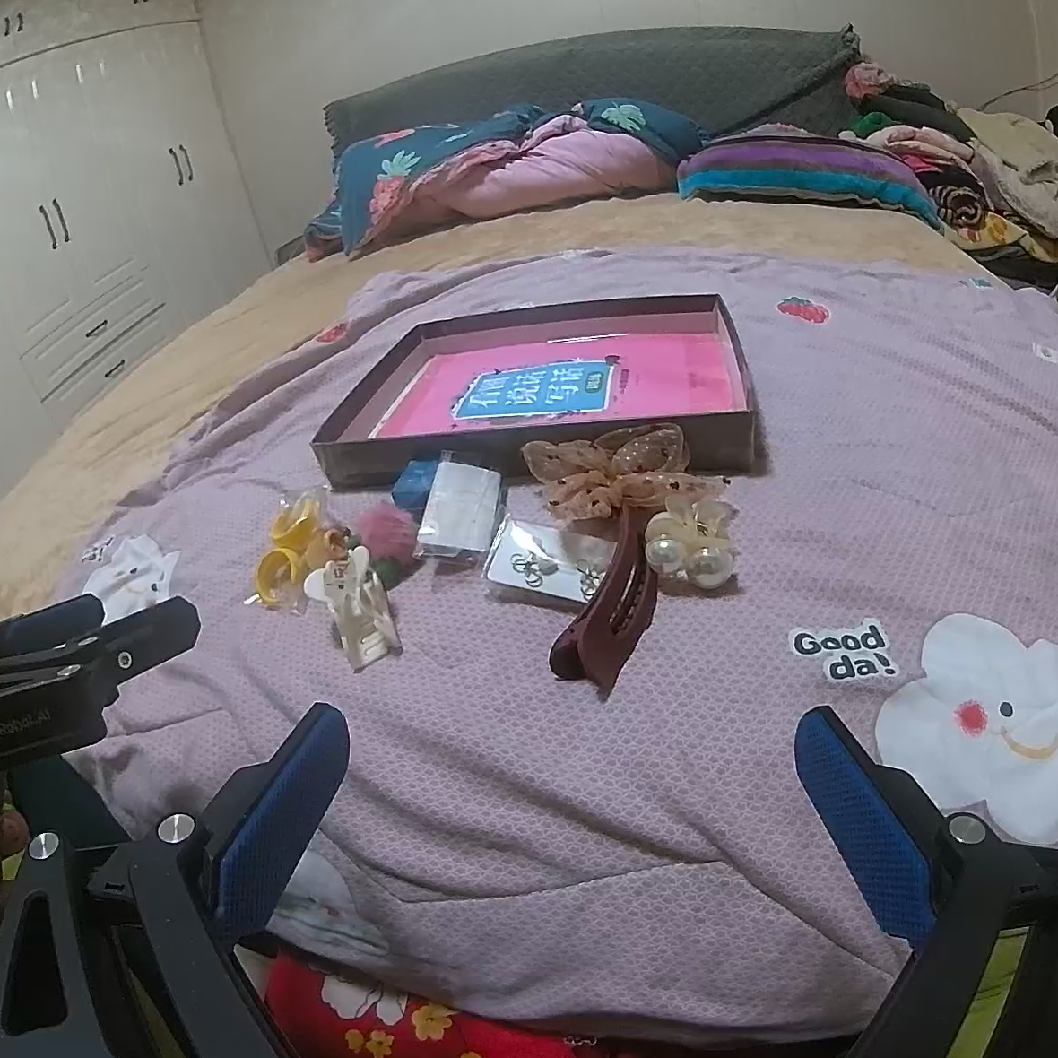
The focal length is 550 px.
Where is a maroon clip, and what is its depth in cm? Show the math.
Position in the image: (610, 616)
Opposite edges: (595, 589), (652, 619)
Apparent span = √((652 - 595)² + (619 - 589)²) = 64 px
Physical span ≈ 3.0 cm
Distance = focal length × physical span / apparent span = 550 × 3.0 / 64 = 25.8 cm
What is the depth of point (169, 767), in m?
0.228
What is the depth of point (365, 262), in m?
1.145
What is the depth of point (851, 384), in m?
0.374
